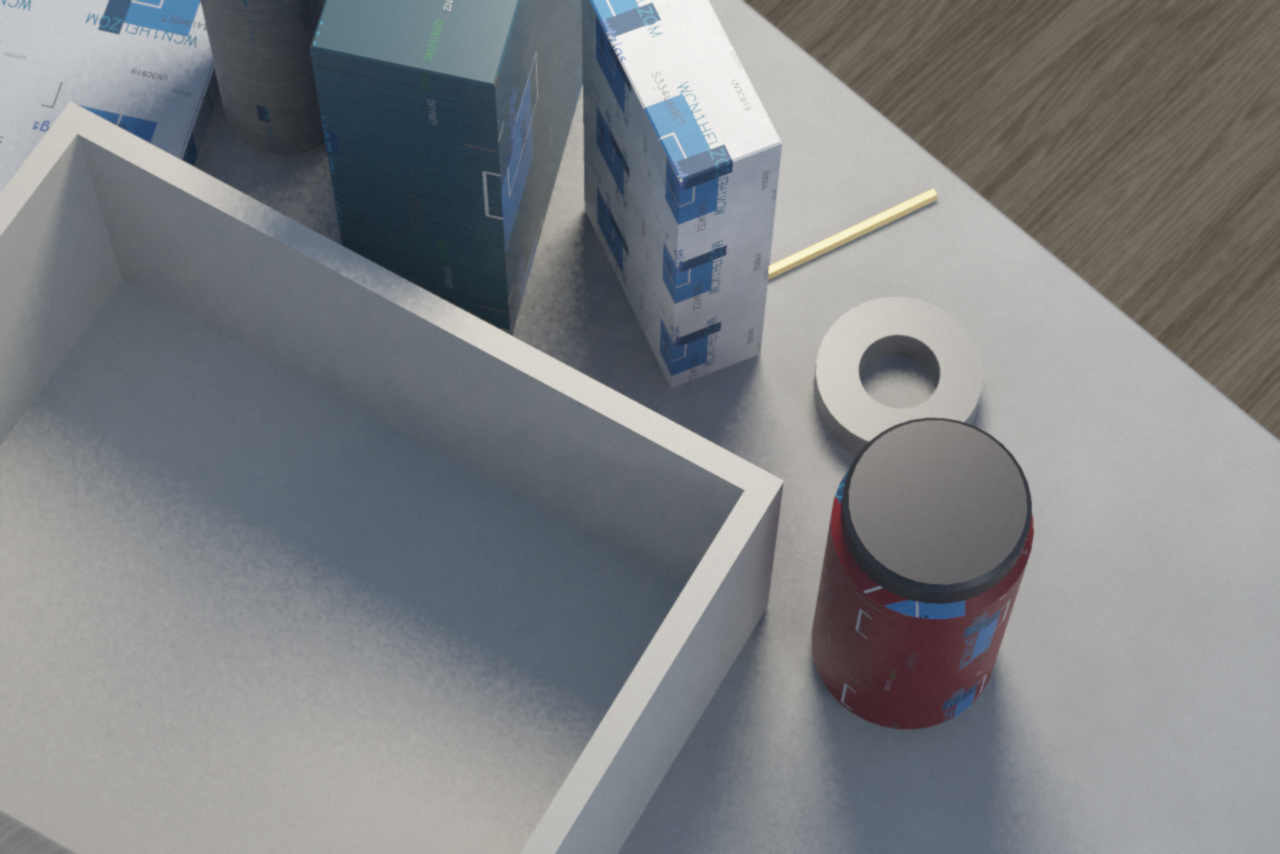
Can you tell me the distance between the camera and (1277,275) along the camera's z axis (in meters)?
2.318

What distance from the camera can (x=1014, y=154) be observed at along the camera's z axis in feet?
7.734

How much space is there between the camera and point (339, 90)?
1.108 m

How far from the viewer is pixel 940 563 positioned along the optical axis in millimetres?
1071

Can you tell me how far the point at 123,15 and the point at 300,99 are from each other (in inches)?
3.80

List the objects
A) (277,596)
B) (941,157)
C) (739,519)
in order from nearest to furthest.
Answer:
(739,519) < (277,596) < (941,157)

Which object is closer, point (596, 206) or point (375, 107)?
point (375, 107)

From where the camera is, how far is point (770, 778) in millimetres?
1187

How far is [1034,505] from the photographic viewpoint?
1234 millimetres

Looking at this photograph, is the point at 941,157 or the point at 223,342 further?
the point at 941,157

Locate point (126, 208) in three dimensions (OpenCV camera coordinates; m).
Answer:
(-0.194, -0.082, 1.198)

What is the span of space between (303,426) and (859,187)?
0.246m

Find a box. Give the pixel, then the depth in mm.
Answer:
(679, 178), 1099 mm

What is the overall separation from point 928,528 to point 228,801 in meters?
0.290

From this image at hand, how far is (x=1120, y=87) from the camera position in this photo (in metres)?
2.382

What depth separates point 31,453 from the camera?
1.236m

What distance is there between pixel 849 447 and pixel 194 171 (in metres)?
0.276

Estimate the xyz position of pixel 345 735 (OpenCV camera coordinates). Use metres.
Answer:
(-0.110, 0.116, 1.189)
